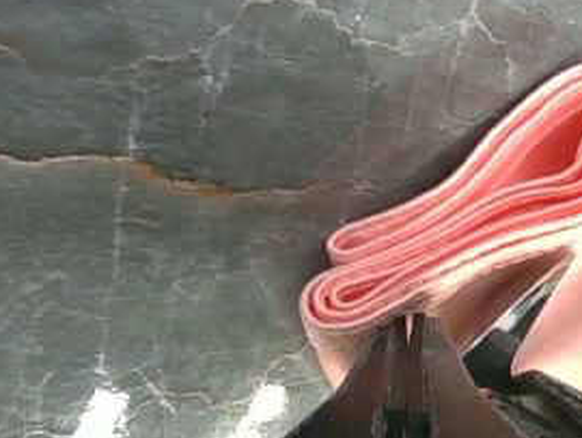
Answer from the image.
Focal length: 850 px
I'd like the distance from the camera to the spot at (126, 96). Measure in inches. 4.3 inches
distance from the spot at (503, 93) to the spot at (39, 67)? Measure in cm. 8.0 centimeters
